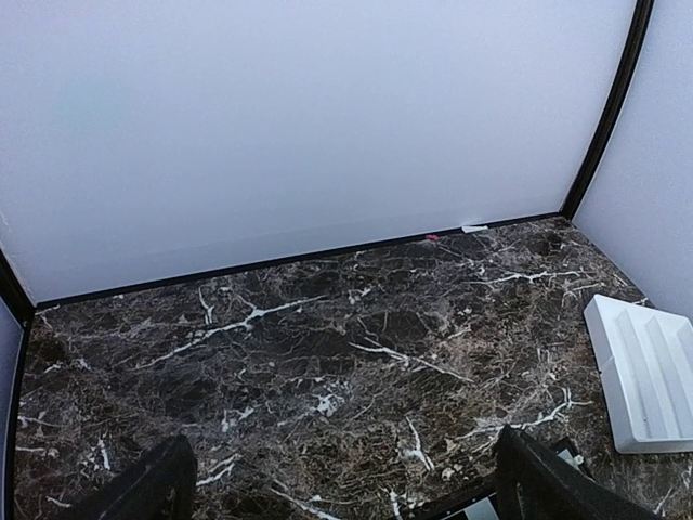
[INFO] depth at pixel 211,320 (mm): 482
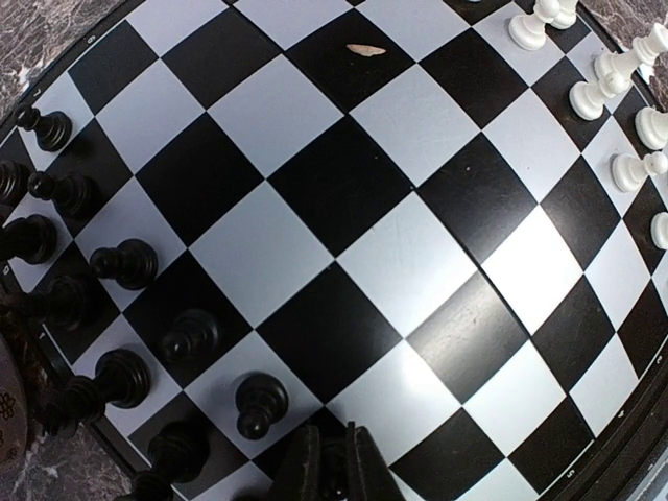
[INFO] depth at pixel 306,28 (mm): 107
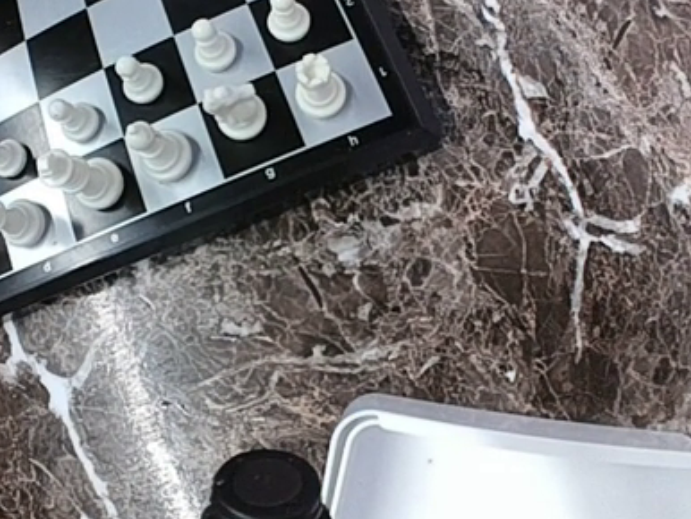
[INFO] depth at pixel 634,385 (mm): 217
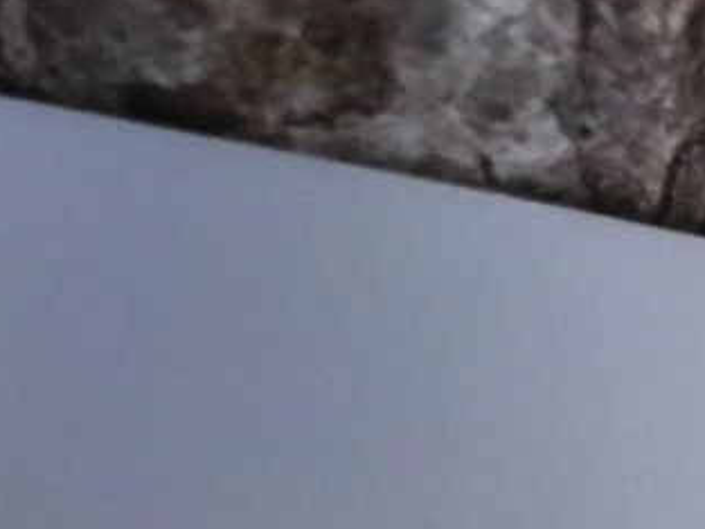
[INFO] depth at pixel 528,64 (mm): 47
